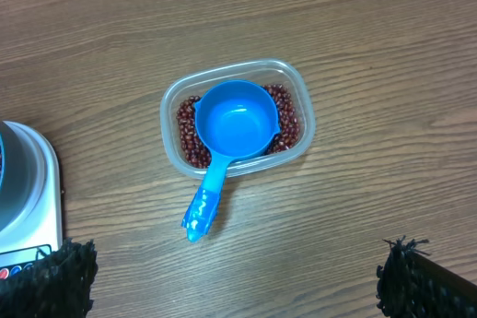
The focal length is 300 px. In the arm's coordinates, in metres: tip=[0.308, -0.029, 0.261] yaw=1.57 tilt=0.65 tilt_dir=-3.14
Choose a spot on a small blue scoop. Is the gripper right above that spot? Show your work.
Small blue scoop: at (238, 125)
Spot straight below the gripper: (243, 230)
Gap right in the image ≈ -0.007 m
Gap up in the image ≈ 0.123 m
Image right, in the arm's axes = (cos(yaw), sin(yaw)) = (cos(1.57), sin(1.57)) = (0.001, 1.000)
Image up, in the arm's axes = (-sin(yaw), cos(yaw)) = (-1.000, 0.001)
Move = gap right × image right + gap up × image up = -0.007 × (0.001, 1.000) + 0.123 × (-1.000, 0.001) = (-0.123, -0.007) m
New position = tip + move = (0.308, -0.029) + (-0.123, -0.007) = (0.185, -0.036) m
Distance to move = √((-0.123)² + (-0.007)²) = 0.123 m
Lined up (within 0.02 m)? 0.123 ≥ 0.02, so no
